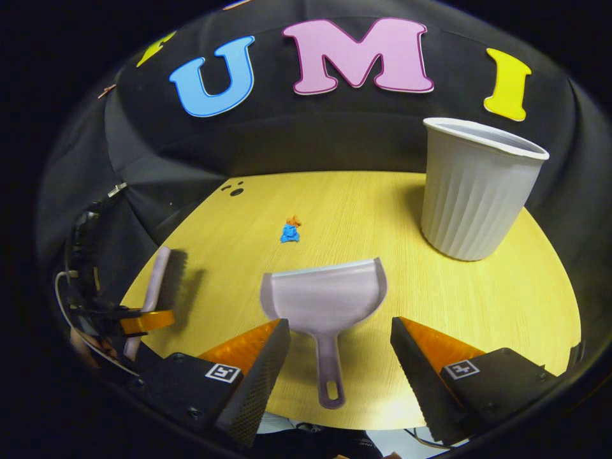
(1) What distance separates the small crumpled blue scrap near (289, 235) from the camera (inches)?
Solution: 17.0 inches
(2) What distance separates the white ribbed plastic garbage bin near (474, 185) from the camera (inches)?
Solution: 7.9 inches
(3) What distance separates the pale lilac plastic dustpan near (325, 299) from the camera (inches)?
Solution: 12.0 inches
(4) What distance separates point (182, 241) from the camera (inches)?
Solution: 20.7 inches
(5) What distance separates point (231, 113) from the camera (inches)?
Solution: 21.2 inches
